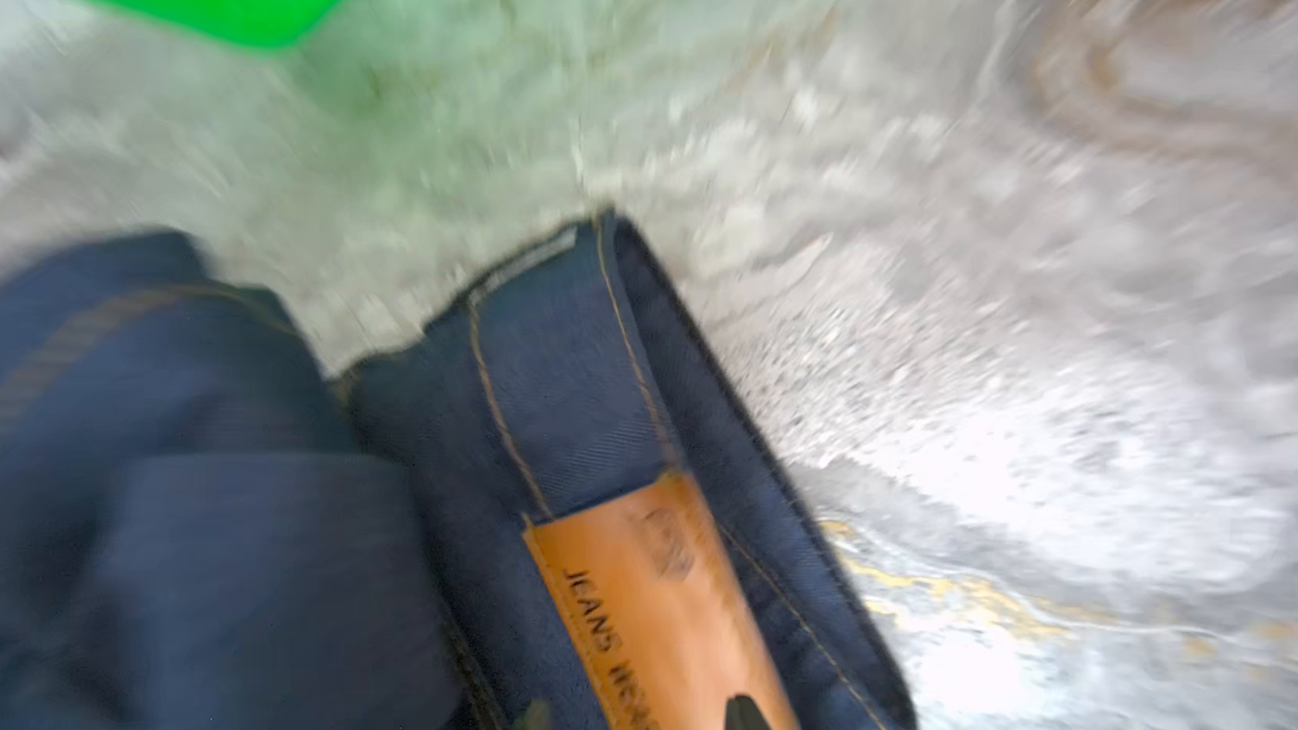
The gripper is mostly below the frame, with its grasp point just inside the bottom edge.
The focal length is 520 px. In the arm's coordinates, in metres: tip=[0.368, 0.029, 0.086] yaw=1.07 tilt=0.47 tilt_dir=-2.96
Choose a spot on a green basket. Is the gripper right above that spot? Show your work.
Green basket: pixel (249, 6)
Spot straight below the gripper: (698, 575)
Error right in the image ≈ -0.129 m
Error up in the image ≈ 0.160 m
Image right, in the arm's axes = (cos(yaw), sin(yaw)) = (cos(1.07), sin(1.07)) = (0.480, 0.877)
Image up, in the arm's axes = (-sin(yaw), cos(yaw)) = (-0.877, 0.480)
Move = error right * image right + error up * image up = -0.129 * (0.480, 0.877) + 0.160 * (-0.877, 0.480) = (-0.202, -0.036) m
Target = tip + move = (0.368, 0.029) + (-0.202, -0.036) = (0.166, -0.007) m
Distance to move = sqrt((-0.202)^2 + (-0.036)^2) = 0.205 m
Lined up (within 0.02 m)? 0.205 >= 0.02, so no
